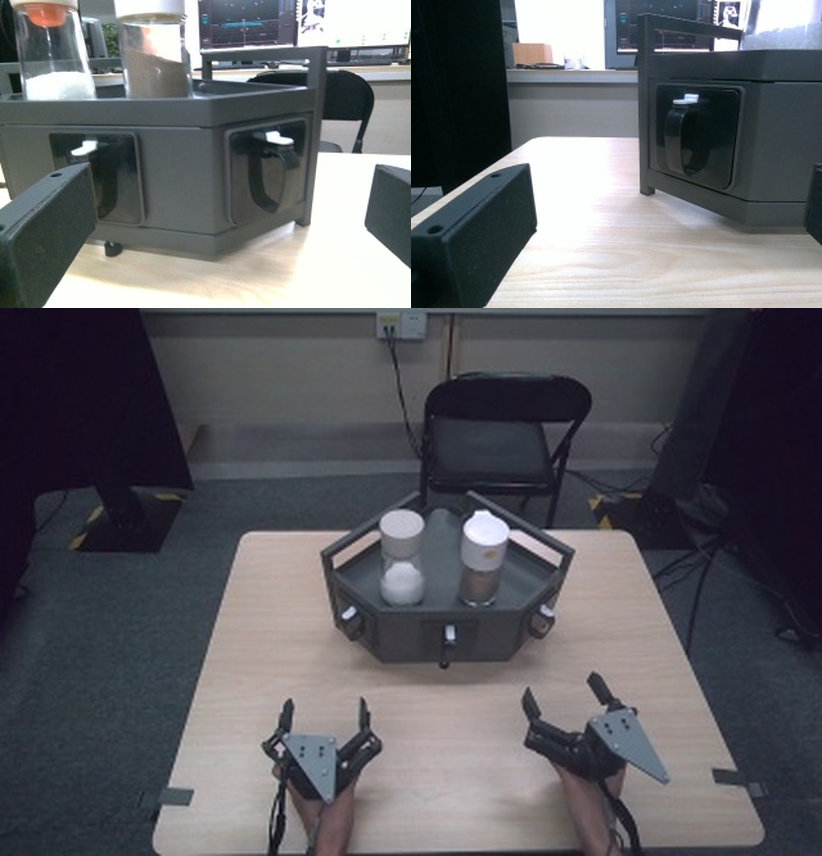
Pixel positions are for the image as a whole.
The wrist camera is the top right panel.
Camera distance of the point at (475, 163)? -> About 141 cm.
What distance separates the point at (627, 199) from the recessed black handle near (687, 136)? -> About 8 cm.
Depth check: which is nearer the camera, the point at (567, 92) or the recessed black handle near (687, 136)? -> The recessed black handle near (687, 136).
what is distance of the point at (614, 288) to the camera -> About 12 cm.
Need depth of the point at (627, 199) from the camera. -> About 21 cm.
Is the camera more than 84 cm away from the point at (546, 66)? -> Yes.
